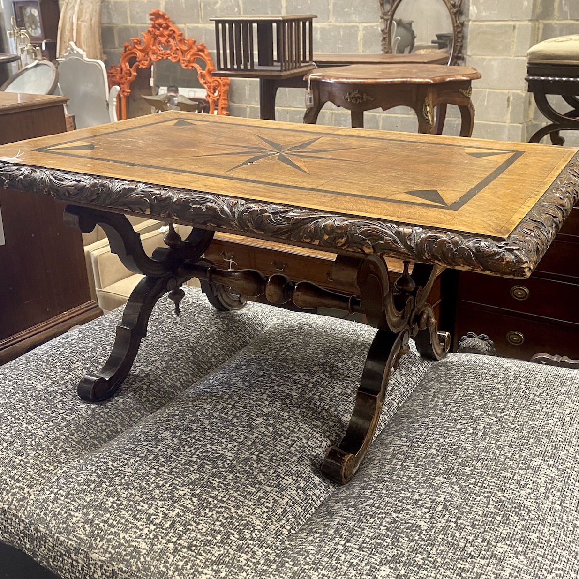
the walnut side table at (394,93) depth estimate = 4.13 meters
